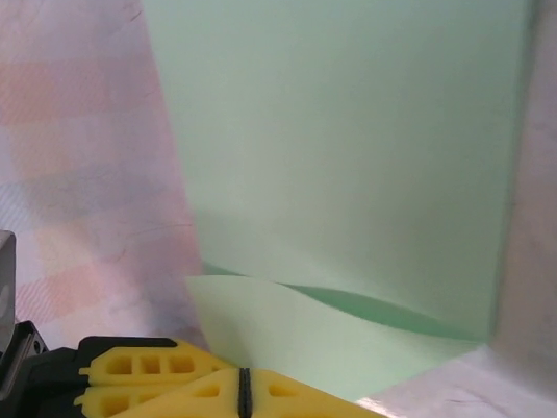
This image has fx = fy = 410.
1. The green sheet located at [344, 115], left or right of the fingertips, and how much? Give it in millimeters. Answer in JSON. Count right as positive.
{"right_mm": 24}
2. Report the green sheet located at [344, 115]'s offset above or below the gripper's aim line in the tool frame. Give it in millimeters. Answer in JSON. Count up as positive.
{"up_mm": 55}
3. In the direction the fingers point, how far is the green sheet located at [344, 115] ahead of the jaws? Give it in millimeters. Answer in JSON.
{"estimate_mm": 33}
